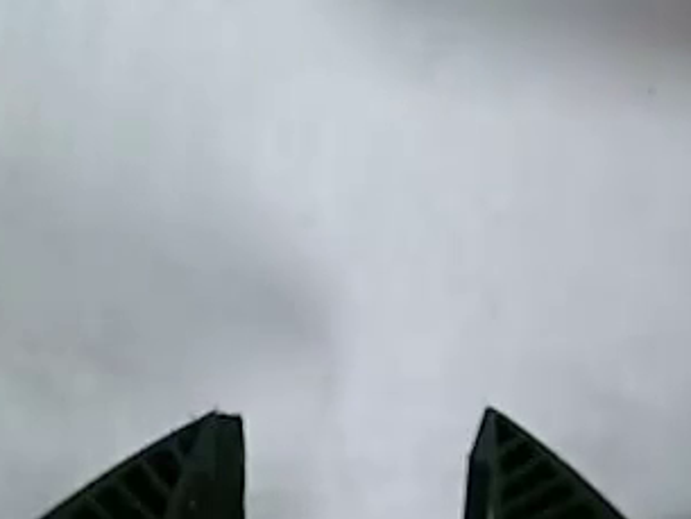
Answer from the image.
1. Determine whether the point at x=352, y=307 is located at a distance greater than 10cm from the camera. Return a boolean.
true
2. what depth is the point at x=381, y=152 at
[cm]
15.7cm
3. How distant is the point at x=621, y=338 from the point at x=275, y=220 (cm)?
5.6cm
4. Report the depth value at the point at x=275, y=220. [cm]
15.5cm
